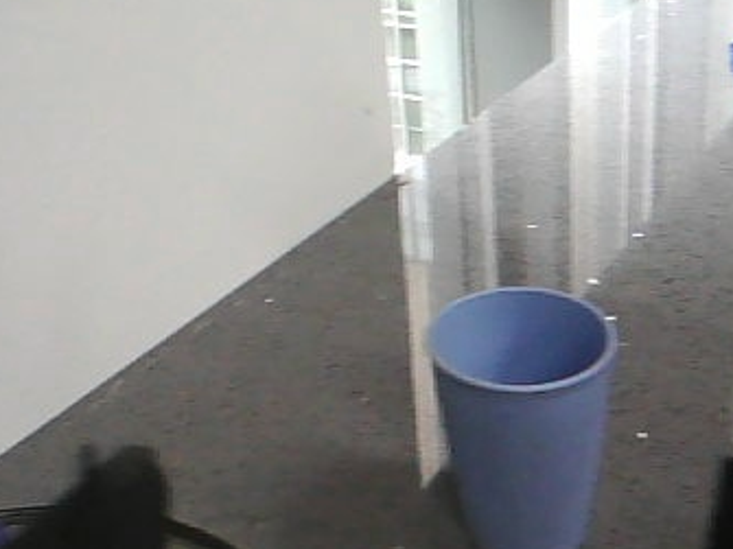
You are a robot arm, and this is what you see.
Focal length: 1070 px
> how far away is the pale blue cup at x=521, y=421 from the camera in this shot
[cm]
43.2
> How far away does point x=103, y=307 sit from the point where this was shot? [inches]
24.6
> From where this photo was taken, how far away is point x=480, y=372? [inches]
19.4
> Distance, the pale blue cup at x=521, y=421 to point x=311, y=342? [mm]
248
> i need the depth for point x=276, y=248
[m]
0.755
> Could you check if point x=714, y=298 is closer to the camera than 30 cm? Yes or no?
No
